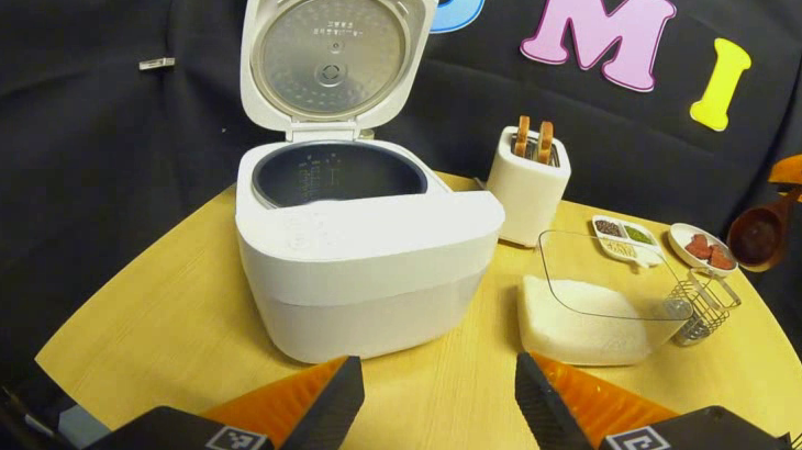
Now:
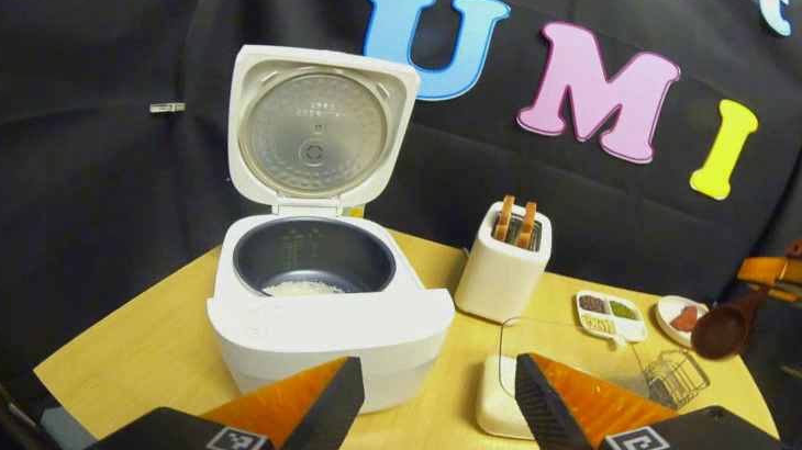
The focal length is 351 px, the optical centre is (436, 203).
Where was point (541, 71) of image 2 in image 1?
[542, 5]
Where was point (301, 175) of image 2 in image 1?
[317, 97]
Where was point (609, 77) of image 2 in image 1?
[608, 11]
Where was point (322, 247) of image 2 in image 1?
[340, 173]
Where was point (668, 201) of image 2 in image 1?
[670, 130]
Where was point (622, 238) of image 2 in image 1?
[629, 167]
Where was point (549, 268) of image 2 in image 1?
[565, 192]
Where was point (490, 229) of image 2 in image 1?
[509, 147]
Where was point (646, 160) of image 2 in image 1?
[648, 89]
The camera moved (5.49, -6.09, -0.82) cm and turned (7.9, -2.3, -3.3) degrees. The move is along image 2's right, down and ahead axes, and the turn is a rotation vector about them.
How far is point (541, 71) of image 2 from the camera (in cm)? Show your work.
Same point in image 1: (542, 5)
Lens distortion: too large to triangulate
Estimated depth ≈ 67.0 cm
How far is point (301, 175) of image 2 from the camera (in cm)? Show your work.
Same point in image 1: (317, 97)
Lens distortion: too large to triangulate
Estimated depth ≈ 46.5 cm
